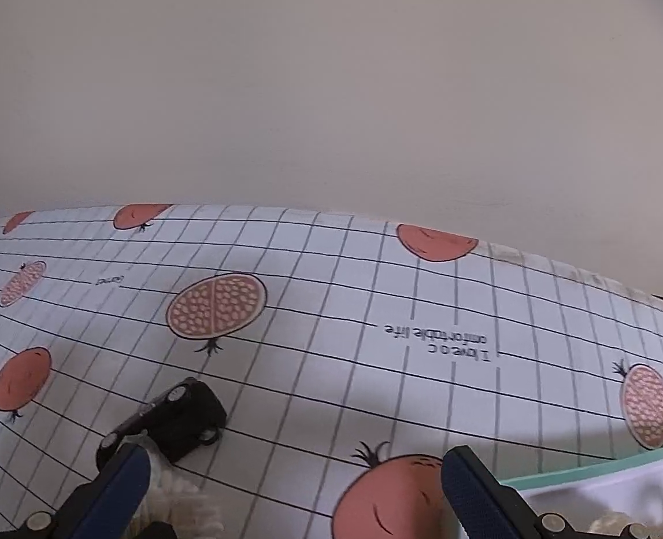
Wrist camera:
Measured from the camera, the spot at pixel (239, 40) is twenty-eight centimetres away.
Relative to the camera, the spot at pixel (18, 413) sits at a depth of seventeen centimetres.
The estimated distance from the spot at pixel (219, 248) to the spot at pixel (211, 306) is six centimetres.
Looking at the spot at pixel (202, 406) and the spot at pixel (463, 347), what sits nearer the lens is the spot at pixel (202, 406).
